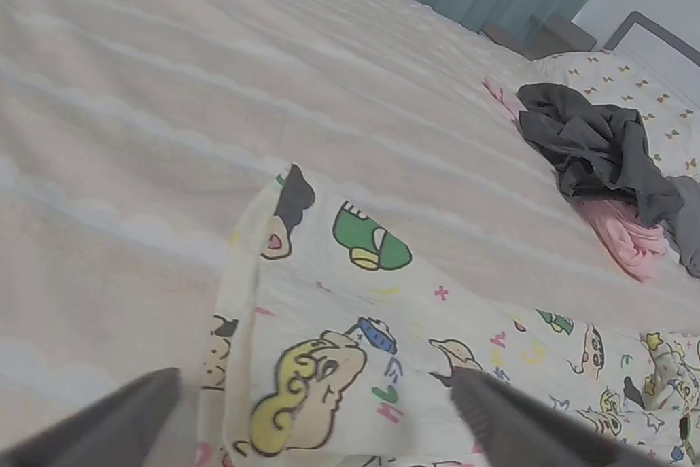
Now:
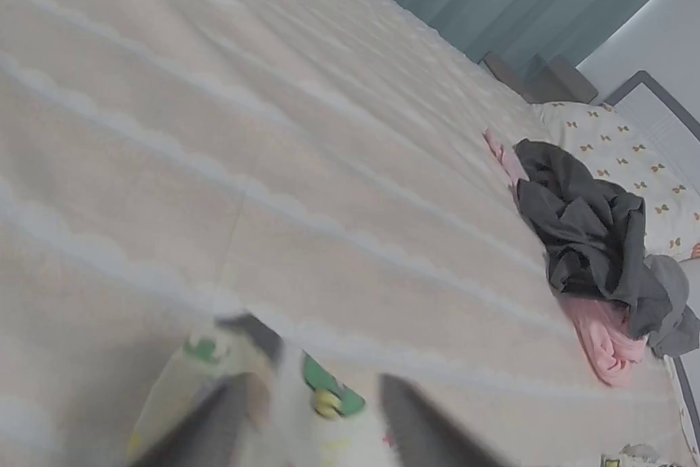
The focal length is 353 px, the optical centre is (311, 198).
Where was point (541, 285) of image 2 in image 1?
[553, 192]
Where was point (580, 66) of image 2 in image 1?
[575, 19]
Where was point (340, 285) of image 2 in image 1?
[368, 165]
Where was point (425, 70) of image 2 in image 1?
[421, 36]
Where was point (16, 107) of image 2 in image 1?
[114, 63]
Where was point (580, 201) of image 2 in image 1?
[577, 120]
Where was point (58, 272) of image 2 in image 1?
[168, 148]
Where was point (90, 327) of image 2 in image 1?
[194, 177]
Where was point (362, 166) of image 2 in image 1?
[373, 97]
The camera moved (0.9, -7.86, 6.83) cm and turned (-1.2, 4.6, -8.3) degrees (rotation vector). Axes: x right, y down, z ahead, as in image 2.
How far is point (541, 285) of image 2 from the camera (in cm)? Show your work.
Same point in image 1: (553, 192)
Lens distortion: too large to triangulate
Depth by eye ~ 37.5 cm
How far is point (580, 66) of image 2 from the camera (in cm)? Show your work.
Same point in image 1: (575, 19)
Lens distortion: too large to triangulate
Depth by eye ~ 133.1 cm
